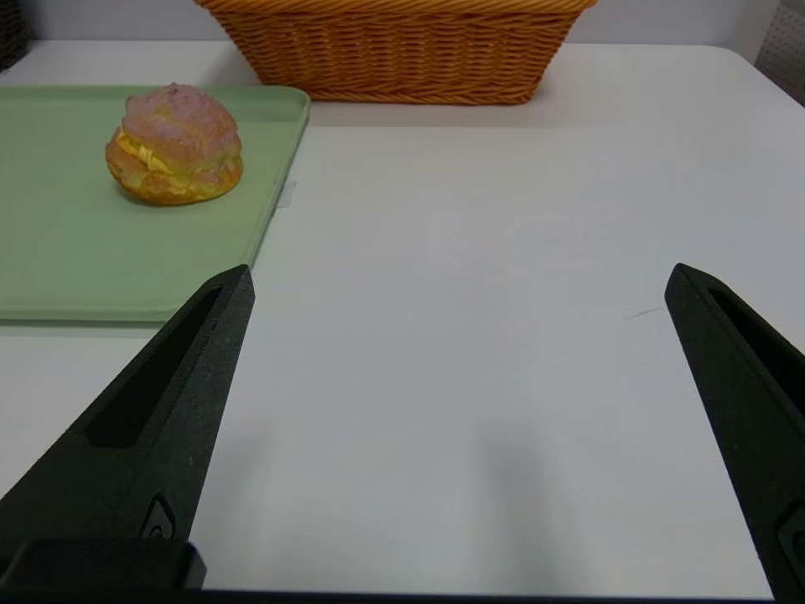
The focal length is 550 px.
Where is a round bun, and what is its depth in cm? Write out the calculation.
Pixel: (173, 149)
Edge pixels: (105, 159), (237, 131)
Apparent size = √((237 − 105)² + (159 − 131)²) = 135 px
Real size ≈ 7.9 cm
Distance from the camera = focal length × real size ÷ apparent size = 550 × 7.9 ÷ 135 = 32.2 cm
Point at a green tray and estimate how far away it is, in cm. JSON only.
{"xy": [13, 237], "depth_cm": 31.2}
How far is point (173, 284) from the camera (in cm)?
28.2
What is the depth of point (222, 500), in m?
0.196
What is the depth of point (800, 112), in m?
0.444
